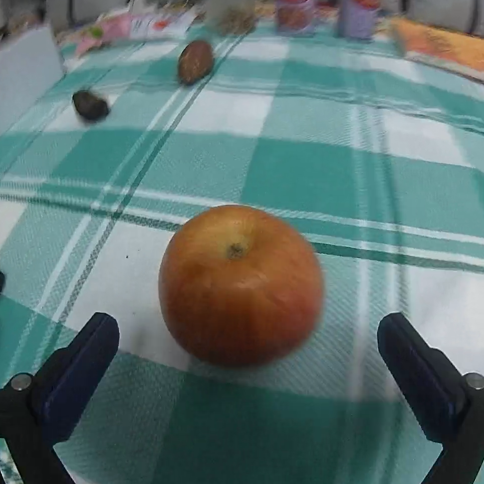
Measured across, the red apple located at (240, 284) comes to 2.4 inches.
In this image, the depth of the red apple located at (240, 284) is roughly 3.8 inches.
